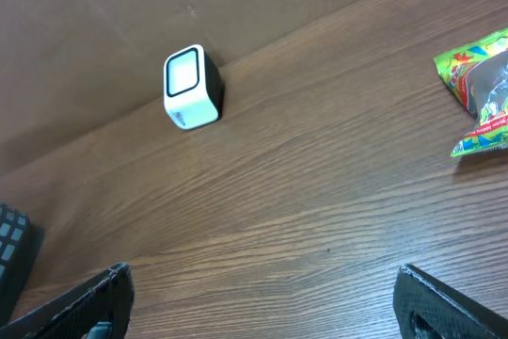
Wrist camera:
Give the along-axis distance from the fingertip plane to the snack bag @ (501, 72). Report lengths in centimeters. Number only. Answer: 22.1
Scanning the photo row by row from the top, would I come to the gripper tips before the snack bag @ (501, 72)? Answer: no
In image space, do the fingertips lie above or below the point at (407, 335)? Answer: above
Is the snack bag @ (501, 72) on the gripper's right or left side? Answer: right
